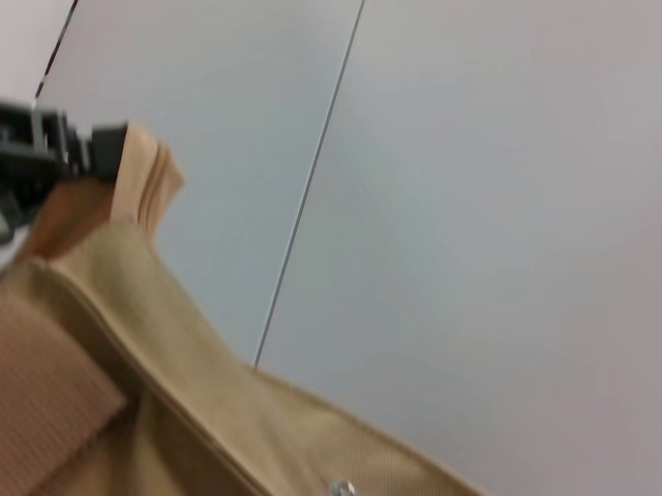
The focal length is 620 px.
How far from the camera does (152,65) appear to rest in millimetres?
632

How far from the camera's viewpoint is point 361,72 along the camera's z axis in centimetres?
56.3

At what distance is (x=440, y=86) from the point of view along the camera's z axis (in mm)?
534

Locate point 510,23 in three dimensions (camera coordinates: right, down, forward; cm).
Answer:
(14.4, -19.0, 52.9)

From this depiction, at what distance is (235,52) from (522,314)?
1.202 ft

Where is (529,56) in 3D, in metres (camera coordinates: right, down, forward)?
(0.156, -0.158, 0.515)

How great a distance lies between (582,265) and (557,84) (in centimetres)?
15.1

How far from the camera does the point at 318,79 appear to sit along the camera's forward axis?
574 mm

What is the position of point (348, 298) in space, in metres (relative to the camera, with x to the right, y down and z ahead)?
(0.008, 0.039, 0.500)

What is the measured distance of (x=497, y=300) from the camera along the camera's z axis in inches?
18.18

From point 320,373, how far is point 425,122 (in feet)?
0.741

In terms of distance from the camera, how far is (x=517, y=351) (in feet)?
1.459

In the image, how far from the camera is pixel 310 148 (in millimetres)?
555

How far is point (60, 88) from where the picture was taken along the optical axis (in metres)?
0.660

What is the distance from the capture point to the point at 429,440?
43.9 cm

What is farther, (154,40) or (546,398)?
(154,40)

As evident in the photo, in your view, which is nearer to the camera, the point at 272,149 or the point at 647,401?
the point at 647,401

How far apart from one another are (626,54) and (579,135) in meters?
0.075

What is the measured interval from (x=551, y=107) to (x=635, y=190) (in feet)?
0.303

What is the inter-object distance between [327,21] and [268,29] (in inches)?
2.32
